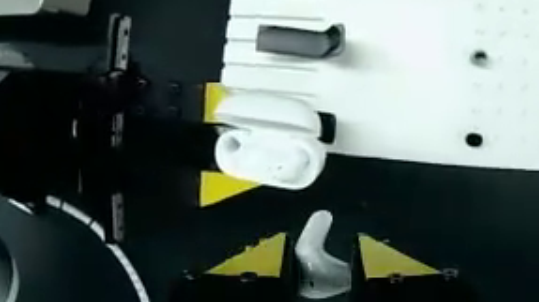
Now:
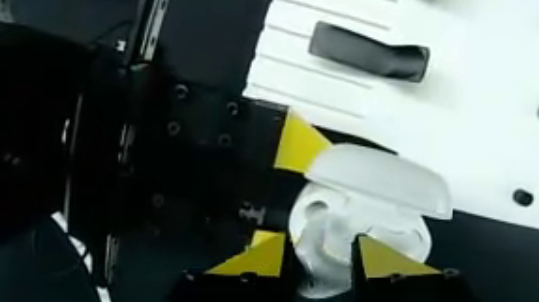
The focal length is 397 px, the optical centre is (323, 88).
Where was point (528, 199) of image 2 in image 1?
[478, 140]
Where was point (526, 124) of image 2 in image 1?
[461, 73]
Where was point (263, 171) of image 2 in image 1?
[200, 126]
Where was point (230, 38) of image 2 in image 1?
[204, 56]
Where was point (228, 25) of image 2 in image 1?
[201, 45]
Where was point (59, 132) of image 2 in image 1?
[69, 126]
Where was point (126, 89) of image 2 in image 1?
[108, 89]
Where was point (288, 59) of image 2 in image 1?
[248, 61]
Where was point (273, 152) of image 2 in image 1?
[203, 111]
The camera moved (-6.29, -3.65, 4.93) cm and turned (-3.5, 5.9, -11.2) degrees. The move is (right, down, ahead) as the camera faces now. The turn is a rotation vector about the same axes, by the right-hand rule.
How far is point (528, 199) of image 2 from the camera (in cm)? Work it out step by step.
Same point in image 1: (478, 140)
Lens distortion: too large to triangulate
Depth ≈ 23.5 cm
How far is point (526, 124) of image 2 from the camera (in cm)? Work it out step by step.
Same point in image 1: (461, 73)
Lens distortion: too large to triangulate
Depth ≈ 24.4 cm
